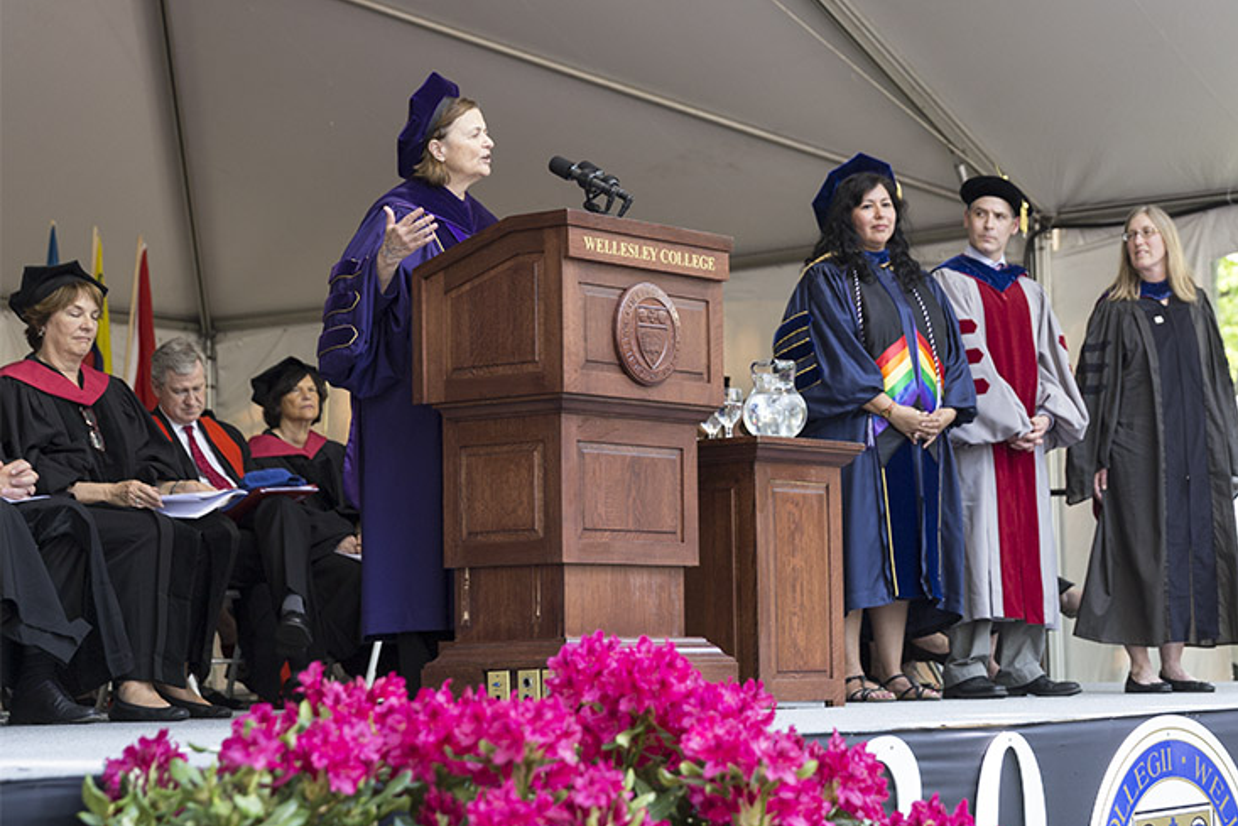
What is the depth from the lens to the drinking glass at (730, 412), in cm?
454.3
